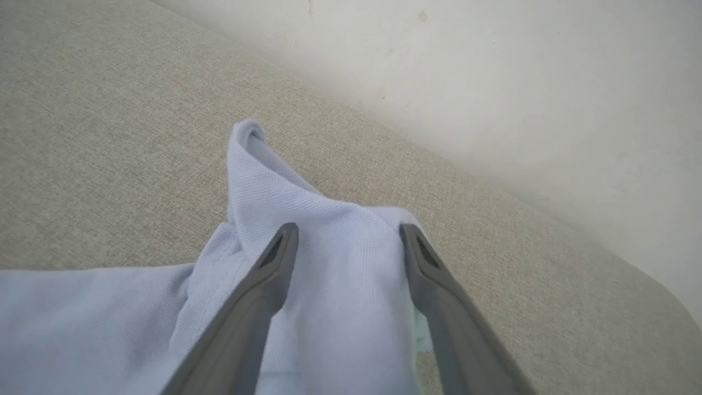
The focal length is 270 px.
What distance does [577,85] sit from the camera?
0.259 m

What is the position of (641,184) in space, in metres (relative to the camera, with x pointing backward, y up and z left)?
(-0.306, 0.015, -0.349)

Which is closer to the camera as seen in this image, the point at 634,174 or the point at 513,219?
the point at 513,219

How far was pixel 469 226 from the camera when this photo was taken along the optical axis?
23.4 cm

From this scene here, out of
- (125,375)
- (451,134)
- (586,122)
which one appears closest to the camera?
(125,375)

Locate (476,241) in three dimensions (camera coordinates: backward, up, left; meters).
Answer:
(-0.227, -0.037, -0.107)

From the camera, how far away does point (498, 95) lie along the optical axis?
30.0 centimetres

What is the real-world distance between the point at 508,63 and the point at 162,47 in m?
0.335

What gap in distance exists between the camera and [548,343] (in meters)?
0.196

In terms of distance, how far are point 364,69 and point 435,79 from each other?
0.292 feet

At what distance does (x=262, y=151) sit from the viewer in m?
0.128

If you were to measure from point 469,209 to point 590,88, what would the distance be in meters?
0.174

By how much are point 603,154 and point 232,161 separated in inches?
15.36

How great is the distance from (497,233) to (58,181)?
0.318m

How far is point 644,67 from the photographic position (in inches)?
8.82

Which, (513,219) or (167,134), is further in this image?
(513,219)

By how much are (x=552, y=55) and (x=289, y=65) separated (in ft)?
1.024

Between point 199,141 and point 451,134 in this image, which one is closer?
point 199,141

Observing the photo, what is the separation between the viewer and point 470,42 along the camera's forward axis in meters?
0.270

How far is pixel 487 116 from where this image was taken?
0.324 meters

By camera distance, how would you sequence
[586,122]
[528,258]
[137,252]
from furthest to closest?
[586,122] > [528,258] > [137,252]

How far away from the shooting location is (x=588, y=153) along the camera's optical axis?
307mm

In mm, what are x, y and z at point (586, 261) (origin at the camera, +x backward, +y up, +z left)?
(-263, -65, -237)
